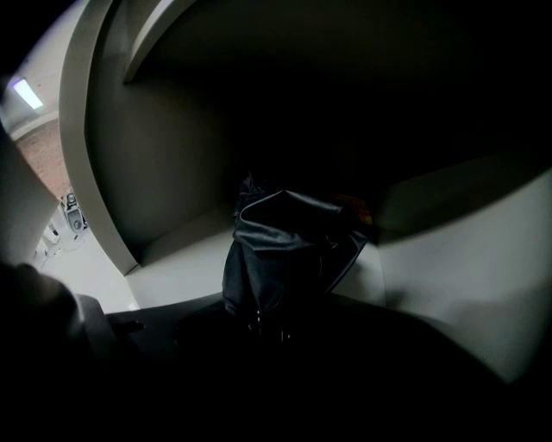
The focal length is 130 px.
Quick check: how far is the spot at (344, 197) from the pale compartment floor located at (366, 278)? [cm] -> Around 21.4 cm, point to point.
Where along the depth axis is the pale compartment floor located at (366, 278), counting from the camera? [cm] -> That's 13.8 cm.
what depth is the spot at (368, 299) at
[cm] -> 11.9 cm.
Can you tell how far the spot at (165, 264) is from the camera? [cm] -> Somewhere near 11.7 cm.
